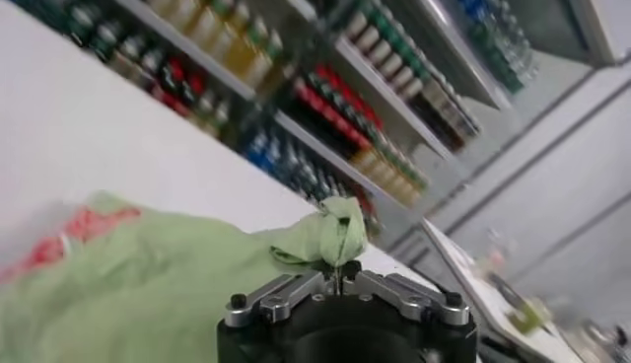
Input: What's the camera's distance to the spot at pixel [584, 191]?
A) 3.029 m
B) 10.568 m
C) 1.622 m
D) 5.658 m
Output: A
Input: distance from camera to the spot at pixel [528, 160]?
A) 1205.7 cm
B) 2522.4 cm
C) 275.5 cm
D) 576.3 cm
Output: C
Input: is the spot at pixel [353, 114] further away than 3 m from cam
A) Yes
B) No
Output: B
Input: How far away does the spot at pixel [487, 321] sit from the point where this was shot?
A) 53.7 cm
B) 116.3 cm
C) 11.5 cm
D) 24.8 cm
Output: B
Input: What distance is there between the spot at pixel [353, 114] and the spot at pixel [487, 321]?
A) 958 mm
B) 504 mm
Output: A
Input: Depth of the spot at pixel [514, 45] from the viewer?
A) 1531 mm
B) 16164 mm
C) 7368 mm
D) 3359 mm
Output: A
